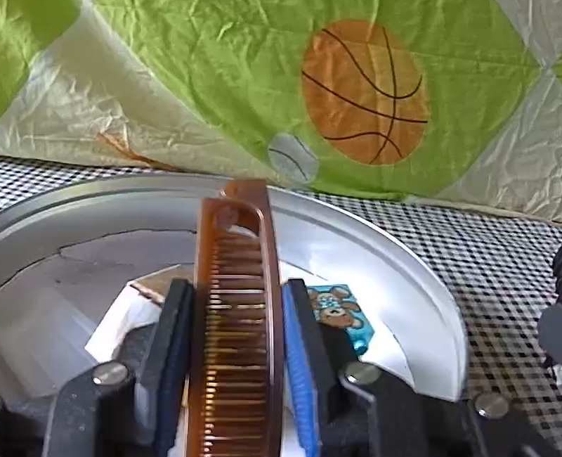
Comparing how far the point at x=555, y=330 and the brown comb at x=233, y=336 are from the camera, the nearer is the brown comb at x=233, y=336.
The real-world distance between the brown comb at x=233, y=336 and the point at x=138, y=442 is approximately 2 inches.
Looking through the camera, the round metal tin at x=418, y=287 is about 10 inches away.
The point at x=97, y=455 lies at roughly 2 inches from the camera.
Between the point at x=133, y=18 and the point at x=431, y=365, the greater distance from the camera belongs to the point at x=133, y=18.
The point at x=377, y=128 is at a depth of 18 inches.
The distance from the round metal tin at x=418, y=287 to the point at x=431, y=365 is 2 inches.
